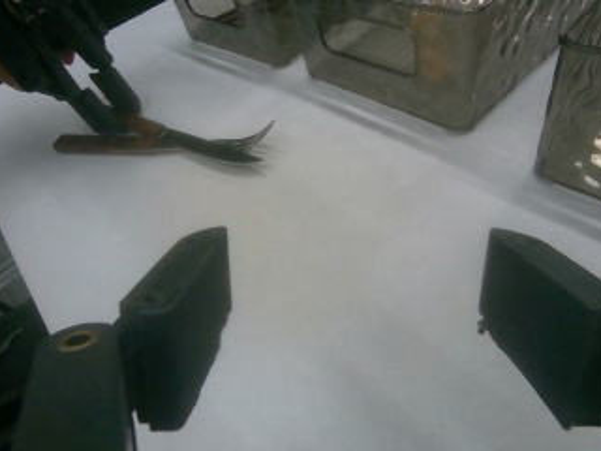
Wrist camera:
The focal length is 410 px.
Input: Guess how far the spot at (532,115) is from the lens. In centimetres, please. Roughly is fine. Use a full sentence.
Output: Measured from the camera, the spot at (532,115) is 25 centimetres away.
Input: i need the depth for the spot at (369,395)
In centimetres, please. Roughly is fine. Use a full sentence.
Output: From the lens, the spot at (369,395) is about 17 centimetres away.
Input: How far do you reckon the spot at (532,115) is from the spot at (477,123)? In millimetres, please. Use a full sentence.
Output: Measured in 3D, the distance from the spot at (532,115) to the spot at (477,123) is 33 millimetres.
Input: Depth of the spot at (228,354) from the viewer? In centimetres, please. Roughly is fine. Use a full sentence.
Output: The distance between the lens and the spot at (228,354) is 20 centimetres.
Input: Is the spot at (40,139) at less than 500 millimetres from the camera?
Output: yep
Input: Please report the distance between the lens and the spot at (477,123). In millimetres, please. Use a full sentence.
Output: The camera sees the spot at (477,123) at a depth of 256 millimetres.
